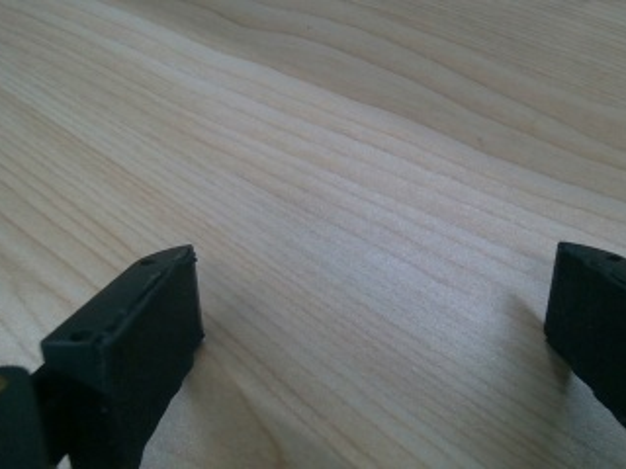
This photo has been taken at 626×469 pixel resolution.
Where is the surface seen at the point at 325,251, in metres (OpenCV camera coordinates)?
(0.003, 0.004, 0.111)

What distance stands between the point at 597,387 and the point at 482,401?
0.026 m

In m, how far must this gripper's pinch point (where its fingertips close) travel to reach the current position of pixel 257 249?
0.030

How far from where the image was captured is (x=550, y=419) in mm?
88

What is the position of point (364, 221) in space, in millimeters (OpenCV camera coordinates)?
(14, -3, 115)

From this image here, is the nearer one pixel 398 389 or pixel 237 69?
pixel 398 389

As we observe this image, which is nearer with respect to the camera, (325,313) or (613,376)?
(613,376)

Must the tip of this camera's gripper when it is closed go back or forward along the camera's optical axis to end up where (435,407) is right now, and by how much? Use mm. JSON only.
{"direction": "back", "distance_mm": 21}

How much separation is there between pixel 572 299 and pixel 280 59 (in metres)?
0.117

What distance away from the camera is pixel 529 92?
13.5 cm

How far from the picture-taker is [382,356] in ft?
0.319

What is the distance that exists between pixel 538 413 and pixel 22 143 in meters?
0.159

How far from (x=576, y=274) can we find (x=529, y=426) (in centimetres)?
3.7

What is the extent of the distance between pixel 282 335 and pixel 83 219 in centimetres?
6.5

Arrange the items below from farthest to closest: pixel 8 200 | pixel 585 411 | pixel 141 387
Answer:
pixel 8 200 > pixel 585 411 > pixel 141 387

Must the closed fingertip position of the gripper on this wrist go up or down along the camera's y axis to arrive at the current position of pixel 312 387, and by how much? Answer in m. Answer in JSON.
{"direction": "down", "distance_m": 0.028}

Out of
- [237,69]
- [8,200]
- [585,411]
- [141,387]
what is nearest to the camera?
[141,387]

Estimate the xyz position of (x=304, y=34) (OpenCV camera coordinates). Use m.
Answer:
(-0.003, -0.072, 0.153)

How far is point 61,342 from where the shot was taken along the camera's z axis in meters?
0.058

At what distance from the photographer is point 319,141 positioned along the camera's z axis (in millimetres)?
129

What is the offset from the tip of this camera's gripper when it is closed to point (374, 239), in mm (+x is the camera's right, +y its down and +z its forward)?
(1, -5, 0)

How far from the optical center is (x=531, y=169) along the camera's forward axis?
0.394 ft

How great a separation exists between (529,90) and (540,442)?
106 mm

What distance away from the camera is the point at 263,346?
0.328 feet

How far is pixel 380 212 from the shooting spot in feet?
0.380

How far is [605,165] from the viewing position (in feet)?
0.392

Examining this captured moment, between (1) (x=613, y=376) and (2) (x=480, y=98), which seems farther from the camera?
(2) (x=480, y=98)
